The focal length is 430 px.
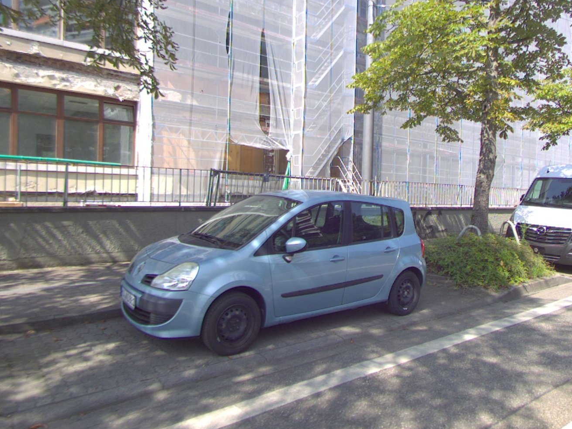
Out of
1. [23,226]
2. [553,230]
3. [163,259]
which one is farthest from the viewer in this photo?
[553,230]

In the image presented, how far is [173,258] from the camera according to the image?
4457 mm

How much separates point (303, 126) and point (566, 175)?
13.6 metres

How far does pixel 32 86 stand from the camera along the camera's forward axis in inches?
600

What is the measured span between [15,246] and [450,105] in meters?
10.2

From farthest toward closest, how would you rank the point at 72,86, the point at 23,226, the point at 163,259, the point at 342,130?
the point at 342,130 > the point at 72,86 > the point at 23,226 > the point at 163,259

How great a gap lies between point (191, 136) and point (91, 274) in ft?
33.6

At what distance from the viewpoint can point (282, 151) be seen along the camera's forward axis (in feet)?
69.5

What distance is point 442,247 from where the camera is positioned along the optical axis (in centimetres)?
803

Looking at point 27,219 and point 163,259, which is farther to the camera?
point 27,219

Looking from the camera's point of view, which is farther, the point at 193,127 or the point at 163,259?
the point at 193,127

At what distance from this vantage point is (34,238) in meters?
7.44

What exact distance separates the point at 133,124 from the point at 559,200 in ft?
48.4

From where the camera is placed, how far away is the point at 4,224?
718cm

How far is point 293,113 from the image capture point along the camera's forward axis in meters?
21.2

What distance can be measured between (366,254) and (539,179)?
773cm

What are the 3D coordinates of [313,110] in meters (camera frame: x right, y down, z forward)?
(1.44, -5.13, 21.94)

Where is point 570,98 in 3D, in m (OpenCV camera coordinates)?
(9.57, -3.74, 13.86)

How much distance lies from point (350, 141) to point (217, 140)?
628 cm

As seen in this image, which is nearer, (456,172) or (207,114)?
(207,114)

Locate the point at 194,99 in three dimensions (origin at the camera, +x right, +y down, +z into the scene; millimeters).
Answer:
(-3803, -4637, 18285)

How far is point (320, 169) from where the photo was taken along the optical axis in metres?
22.5

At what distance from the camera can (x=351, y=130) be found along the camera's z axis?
20353 mm
